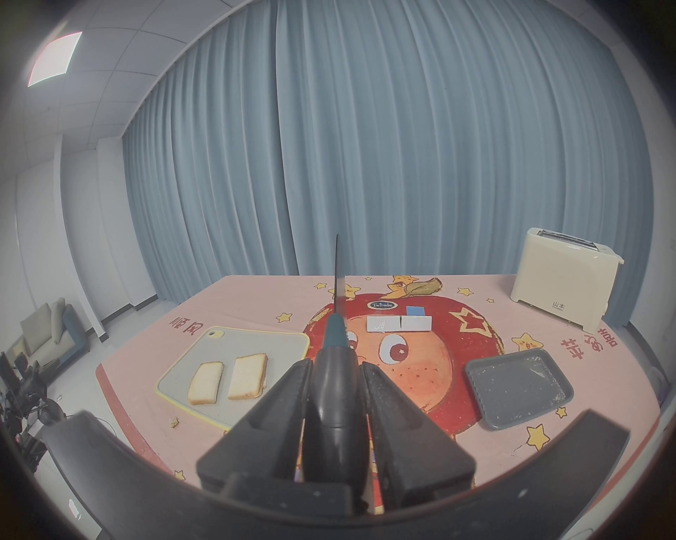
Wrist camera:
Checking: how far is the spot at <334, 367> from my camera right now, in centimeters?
6.9 centimeters

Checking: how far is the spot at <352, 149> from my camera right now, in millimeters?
826 millimeters

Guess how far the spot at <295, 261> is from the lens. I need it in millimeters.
1167 millimeters

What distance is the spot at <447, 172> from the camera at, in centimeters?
72.8 centimeters

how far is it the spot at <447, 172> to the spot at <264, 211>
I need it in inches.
41.5 inches

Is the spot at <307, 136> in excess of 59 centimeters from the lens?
Yes

